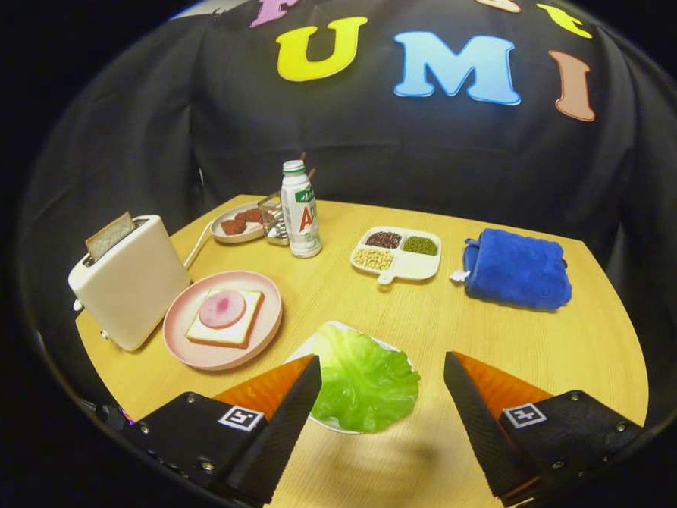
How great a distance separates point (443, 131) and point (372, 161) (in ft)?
0.73

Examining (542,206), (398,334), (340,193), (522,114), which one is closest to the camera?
(398,334)

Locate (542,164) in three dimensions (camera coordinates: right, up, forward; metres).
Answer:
(0.487, 0.266, 0.422)

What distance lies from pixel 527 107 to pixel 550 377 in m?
0.61

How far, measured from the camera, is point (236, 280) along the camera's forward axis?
343mm

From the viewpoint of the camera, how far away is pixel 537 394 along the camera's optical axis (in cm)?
5.9

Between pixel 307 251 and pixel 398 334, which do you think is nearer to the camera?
pixel 398 334

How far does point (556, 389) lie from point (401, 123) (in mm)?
680

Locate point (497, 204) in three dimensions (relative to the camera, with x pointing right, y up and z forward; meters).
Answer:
(0.421, 0.160, 0.558)

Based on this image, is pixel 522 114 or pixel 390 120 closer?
pixel 522 114

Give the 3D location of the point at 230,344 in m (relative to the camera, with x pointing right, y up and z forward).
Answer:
(-0.126, -0.113, 0.245)

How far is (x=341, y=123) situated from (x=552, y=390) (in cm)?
77.4

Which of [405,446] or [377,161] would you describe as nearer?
[405,446]

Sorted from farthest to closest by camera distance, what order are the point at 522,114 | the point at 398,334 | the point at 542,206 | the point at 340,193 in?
the point at 340,193 > the point at 542,206 > the point at 522,114 > the point at 398,334

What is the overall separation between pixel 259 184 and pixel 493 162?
0.80m

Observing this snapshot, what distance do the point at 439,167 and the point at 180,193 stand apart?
0.97m

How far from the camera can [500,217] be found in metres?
0.58

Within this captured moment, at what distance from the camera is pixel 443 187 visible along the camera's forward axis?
1.997ft

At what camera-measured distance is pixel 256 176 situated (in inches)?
34.71

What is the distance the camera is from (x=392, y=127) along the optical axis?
0.56m

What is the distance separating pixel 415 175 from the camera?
2.041 ft

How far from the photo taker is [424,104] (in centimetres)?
47.0

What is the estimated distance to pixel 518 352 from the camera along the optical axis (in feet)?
0.66
